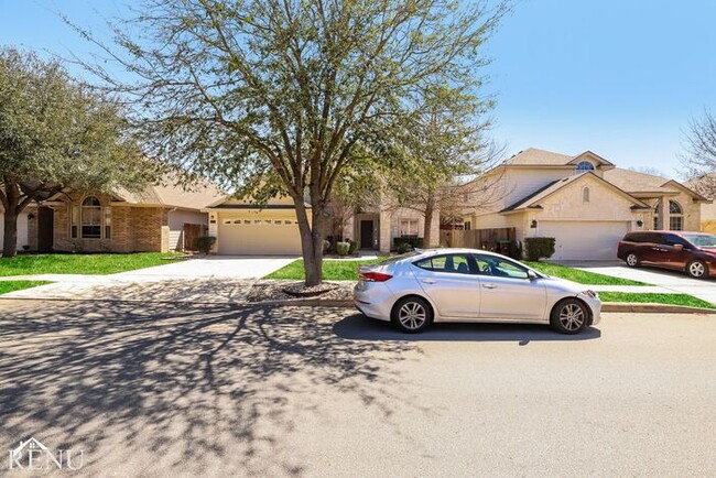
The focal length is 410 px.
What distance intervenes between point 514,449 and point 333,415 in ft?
5.30

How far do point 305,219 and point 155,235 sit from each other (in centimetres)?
1561

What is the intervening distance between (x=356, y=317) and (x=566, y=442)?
5102 mm

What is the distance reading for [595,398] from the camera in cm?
433

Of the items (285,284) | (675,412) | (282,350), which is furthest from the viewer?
(285,284)

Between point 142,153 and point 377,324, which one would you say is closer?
point 377,324

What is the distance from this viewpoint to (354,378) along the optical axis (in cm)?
488

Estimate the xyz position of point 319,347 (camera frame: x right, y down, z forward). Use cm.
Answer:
(-57, 163, 614)

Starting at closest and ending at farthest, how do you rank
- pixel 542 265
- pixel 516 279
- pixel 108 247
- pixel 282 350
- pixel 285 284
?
pixel 282 350 → pixel 516 279 → pixel 285 284 → pixel 542 265 → pixel 108 247

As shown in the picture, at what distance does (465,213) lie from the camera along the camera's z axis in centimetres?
2817

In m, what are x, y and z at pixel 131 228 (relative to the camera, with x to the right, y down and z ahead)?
(-12.82, -0.59, 23.11)

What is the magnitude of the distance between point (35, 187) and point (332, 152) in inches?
686

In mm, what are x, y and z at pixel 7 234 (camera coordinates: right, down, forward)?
(-16118, -228, 18750)

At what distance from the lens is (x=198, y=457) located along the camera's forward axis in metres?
3.14

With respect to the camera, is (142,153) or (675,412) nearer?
(675,412)

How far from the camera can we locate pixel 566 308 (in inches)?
279

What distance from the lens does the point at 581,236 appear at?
67.8 ft

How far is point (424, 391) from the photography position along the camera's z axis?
4.51m

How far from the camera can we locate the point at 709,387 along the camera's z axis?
465 centimetres

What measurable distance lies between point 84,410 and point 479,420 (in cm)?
376

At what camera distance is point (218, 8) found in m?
8.00

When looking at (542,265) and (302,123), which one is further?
(542,265)

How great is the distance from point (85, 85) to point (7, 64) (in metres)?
11.9
